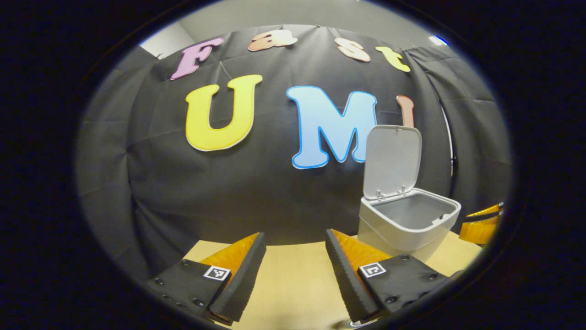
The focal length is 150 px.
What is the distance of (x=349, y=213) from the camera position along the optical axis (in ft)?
1.768

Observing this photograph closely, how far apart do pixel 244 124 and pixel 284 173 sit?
0.250 meters

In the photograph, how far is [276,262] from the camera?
0.427 meters

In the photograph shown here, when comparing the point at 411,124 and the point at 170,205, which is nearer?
the point at 170,205

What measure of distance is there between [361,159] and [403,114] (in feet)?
1.392

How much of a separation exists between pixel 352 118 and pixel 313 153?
23.5cm

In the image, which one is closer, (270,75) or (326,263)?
(326,263)

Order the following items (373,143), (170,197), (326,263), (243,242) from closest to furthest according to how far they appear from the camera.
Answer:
(243,242) → (373,143) → (326,263) → (170,197)

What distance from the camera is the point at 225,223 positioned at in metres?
0.509

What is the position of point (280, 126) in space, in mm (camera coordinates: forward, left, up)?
(503, 45, 172)

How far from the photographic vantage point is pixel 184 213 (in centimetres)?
48.9

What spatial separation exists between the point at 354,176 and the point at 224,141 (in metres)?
0.509

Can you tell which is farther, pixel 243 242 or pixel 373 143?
pixel 373 143

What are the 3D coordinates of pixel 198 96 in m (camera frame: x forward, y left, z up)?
(0.465, 0.413, 0.354)

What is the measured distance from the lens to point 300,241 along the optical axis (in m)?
0.538

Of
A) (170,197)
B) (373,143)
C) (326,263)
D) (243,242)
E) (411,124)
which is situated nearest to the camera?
(243,242)

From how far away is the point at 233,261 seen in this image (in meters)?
0.080

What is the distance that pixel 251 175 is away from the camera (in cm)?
50.3

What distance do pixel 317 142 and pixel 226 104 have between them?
395mm

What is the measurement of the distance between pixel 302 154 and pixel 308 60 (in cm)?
51.9

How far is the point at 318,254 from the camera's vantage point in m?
0.466

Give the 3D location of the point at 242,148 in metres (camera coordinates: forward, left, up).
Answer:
(0.497, 0.179, 0.081)

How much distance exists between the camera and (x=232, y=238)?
518 mm
